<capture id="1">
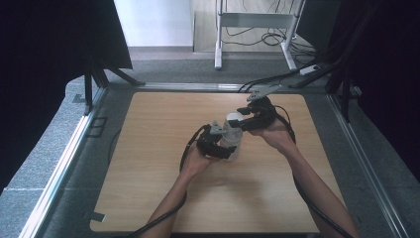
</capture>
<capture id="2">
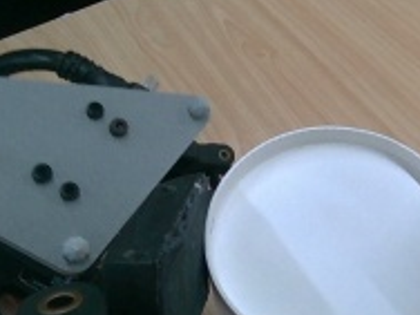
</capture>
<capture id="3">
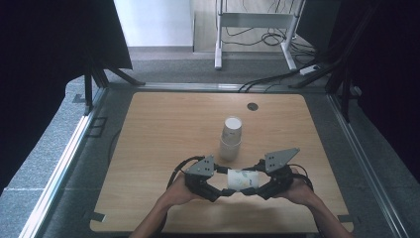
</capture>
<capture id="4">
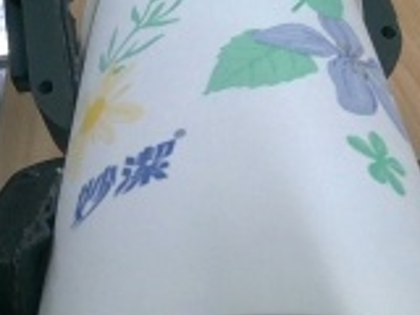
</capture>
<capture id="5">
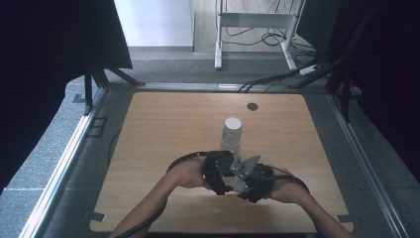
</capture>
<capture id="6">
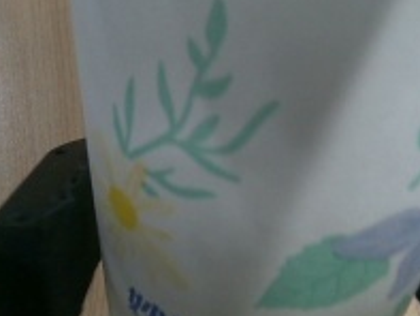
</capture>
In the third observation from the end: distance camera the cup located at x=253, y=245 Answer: 5.7 centimetres
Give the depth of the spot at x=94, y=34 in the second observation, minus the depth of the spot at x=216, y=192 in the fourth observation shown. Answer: 42.9 centimetres
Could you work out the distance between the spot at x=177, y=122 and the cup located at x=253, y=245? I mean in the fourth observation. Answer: 1.9 centimetres
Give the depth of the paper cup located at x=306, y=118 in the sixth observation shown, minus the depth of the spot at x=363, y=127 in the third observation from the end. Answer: -2.3 centimetres
